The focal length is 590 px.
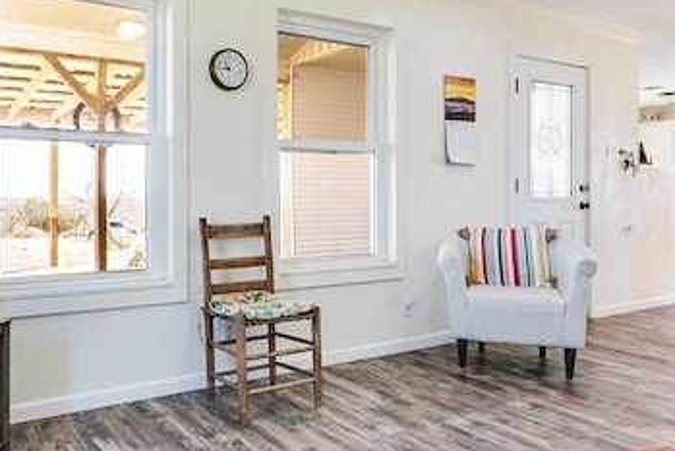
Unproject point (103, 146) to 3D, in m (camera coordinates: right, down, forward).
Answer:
(-1.23, -0.41, 2.91)

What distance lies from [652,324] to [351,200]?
9.51ft

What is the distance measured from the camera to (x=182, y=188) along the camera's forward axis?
3038mm

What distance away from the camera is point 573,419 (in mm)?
3060

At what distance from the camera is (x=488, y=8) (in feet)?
14.7

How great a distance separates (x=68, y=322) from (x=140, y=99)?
1211 millimetres

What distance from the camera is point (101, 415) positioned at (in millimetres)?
2752

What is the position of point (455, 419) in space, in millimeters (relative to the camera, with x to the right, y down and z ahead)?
(531, 906, 2976)

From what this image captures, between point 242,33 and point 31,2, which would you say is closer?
point 31,2

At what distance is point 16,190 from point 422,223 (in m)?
2.61

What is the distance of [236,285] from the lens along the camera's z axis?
317cm

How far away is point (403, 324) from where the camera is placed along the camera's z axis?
4112mm

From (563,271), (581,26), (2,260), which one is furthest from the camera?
(581,26)

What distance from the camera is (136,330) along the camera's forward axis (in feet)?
9.66

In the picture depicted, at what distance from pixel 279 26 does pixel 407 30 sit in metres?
0.95

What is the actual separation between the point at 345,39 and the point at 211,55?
3.55ft

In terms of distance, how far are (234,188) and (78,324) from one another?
109 cm

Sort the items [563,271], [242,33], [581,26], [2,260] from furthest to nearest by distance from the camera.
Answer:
[581,26] > [563,271] > [242,33] > [2,260]

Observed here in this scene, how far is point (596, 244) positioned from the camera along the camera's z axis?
5364 millimetres

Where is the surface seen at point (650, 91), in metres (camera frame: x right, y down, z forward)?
(4.39, -1.95, 9.17)

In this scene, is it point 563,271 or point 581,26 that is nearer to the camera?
point 563,271

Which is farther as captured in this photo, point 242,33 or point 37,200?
point 242,33

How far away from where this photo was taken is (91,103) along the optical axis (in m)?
2.89
